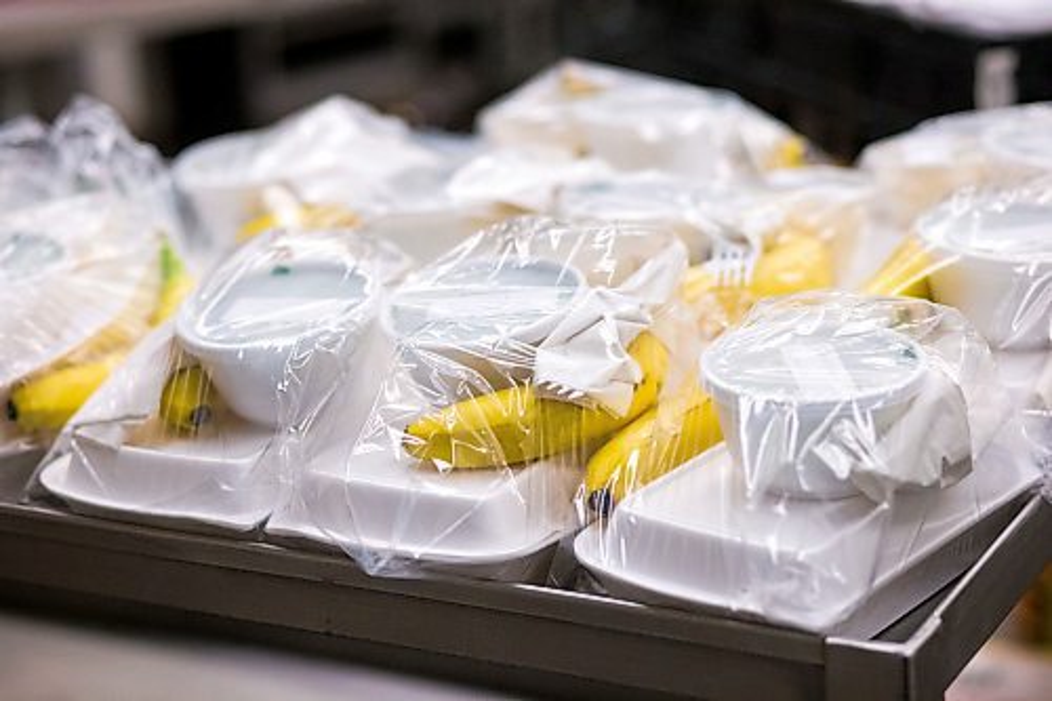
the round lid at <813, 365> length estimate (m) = 0.1
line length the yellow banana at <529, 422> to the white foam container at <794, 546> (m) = 0.2
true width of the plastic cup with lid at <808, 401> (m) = 0.1
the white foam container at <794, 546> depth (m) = 1.1
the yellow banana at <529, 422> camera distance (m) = 1.2
